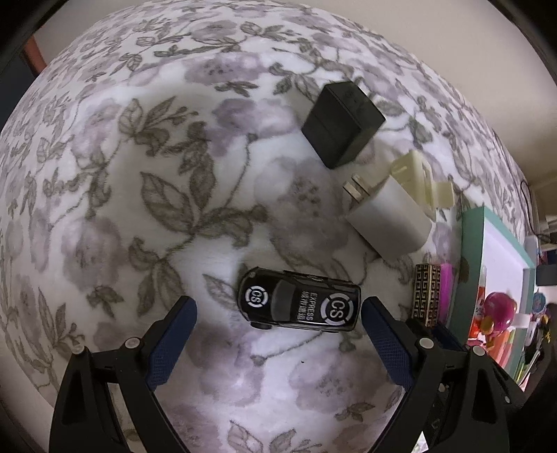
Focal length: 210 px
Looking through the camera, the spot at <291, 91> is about one hundred fifty-three millimetres away.
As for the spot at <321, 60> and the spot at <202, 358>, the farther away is the spot at <321, 60>.
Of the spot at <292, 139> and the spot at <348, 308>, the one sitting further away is the spot at <292, 139>.
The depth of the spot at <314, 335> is one hundred twenty-eight millimetres.
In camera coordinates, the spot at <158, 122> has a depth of one hundred thirty-three millimetres.
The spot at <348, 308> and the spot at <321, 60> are two hundred thirty-three millimetres apart.
